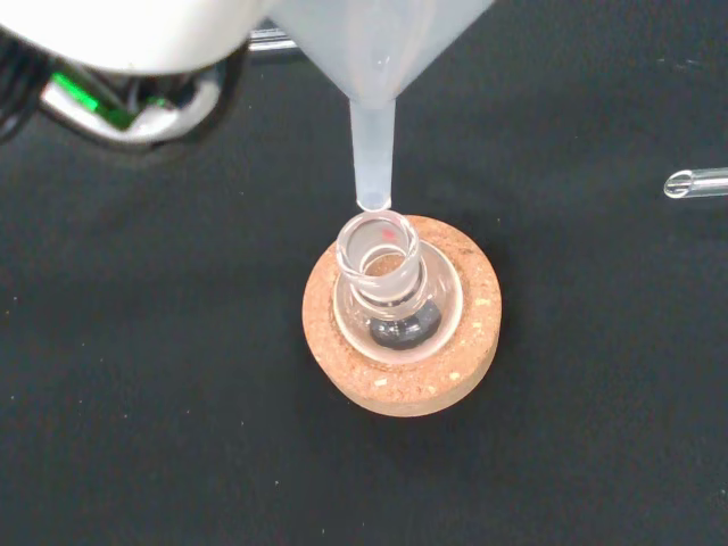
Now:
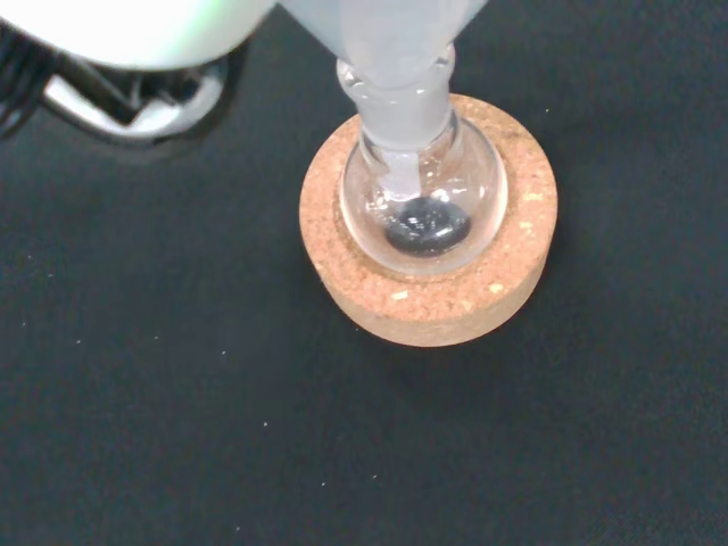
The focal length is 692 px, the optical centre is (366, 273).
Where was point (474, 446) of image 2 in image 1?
[442, 498]
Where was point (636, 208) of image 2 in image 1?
[569, 302]
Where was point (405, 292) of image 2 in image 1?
[385, 380]
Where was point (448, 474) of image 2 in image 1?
[422, 521]
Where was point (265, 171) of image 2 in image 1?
[274, 271]
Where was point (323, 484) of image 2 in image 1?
[324, 529]
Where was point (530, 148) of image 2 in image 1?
[480, 262]
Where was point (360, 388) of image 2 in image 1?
[352, 451]
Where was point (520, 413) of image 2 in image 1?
[477, 471]
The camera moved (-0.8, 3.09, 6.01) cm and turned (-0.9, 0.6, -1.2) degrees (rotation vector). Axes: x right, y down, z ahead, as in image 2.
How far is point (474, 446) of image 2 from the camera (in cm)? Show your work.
Match in image 1: (442, 498)
Lens distortion: small
Without the rotation = (442, 498) rotated by (0.9, -0.6, 1.2) degrees = (430, 487)
Shift in x = 430 - 474 = -44 px
Pixels from centre = 430 - 366 = 64 px
Depth = (focal length · move right - pixels from centre · move ahead) / shift = (692 · (-0.8) - 64 · 6.01) / (-44) = (-553.6 - 384.64) / (-44) = -938.24 / (-44) = 21.3 cm
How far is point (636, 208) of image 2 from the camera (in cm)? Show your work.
Match in image 1: (569, 302)
Lens distortion: small
Without the rotation = (569, 302) rotated by (0.9, -0.6, 1.2) degrees = (561, 295)
Shift in y = 295 - 208 = 87 px
Pixels from centre = 295 - 273 = 22 px
Depth = (focal length · move down - pixels from centre · move ahead) / shift = (692 · 3.09 - 22 · 6.01) / 87 = (2138.28 - 132.22) / 87 = 2006.06 / 87 = 23.1 cm
